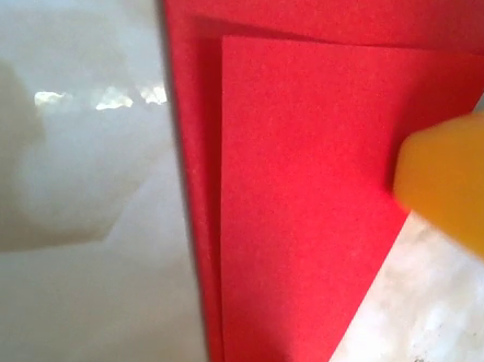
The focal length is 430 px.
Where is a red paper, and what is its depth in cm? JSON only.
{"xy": [320, 115], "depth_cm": 8.0}
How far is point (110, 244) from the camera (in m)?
0.063
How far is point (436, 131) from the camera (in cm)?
8.3
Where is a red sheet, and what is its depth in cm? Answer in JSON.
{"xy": [431, 11], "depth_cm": 9.3}
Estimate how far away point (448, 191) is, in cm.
8.0
